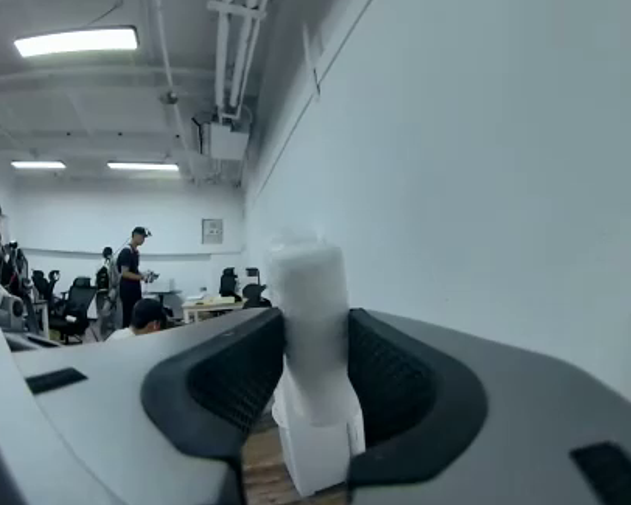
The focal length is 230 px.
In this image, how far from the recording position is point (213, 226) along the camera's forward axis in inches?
204.03

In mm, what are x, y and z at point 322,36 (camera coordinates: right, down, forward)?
(42, -1347, 1095)

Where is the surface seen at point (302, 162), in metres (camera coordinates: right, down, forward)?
(-0.091, -0.596, 1.490)

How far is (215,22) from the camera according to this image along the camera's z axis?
5.433 feet

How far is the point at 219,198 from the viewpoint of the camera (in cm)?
520.0

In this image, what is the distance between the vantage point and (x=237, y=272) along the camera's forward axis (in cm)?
540.0

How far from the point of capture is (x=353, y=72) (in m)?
0.80

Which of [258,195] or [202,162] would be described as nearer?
[258,195]

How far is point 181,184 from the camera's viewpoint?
4835 mm

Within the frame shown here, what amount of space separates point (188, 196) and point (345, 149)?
5056mm

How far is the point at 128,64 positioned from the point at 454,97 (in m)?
3.63

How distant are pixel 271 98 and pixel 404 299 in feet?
8.52

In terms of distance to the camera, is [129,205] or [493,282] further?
[129,205]

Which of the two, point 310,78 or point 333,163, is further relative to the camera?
point 310,78

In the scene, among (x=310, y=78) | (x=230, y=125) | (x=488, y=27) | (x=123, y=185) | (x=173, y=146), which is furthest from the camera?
(x=123, y=185)

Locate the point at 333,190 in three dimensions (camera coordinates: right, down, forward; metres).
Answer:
(0.085, -0.292, 1.087)

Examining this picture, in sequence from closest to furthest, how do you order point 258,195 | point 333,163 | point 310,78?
point 333,163
point 310,78
point 258,195

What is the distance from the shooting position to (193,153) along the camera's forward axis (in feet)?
12.67

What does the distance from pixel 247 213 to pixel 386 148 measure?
4.18 m

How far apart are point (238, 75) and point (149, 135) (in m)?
3.01

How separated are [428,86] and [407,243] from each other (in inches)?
17.74

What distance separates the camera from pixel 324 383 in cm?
11.5

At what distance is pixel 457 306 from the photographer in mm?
530
